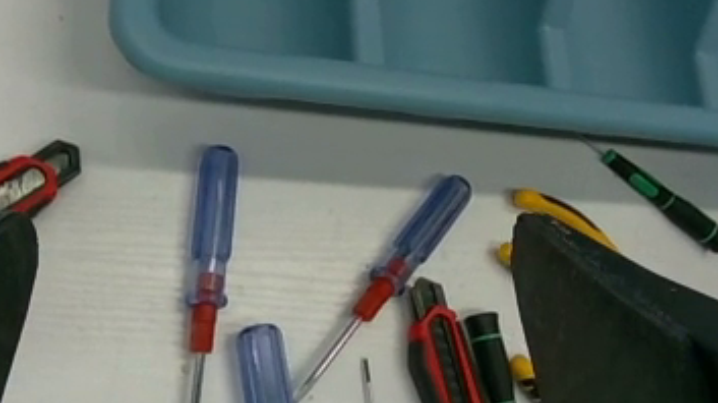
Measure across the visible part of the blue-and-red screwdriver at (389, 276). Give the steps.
Actual span ~ 15.1 cm
Opposite edges: (298, 399), (462, 179)
Span in pixels = sqrt((462 - 298)**2 + (399 - 179)**2) = 274 px
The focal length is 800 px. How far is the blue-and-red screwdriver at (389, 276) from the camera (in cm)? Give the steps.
Depth = focal length * actual span / span in pixels = 800 * 15.1 / 274 = 44.1 cm
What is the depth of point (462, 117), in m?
0.38
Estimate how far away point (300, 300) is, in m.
0.41
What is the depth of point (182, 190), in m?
0.41
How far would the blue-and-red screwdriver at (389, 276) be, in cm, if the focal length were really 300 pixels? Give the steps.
Depth = focal length * actual span / span in pixels = 300 * 15.1 / 274 = 16.5 cm
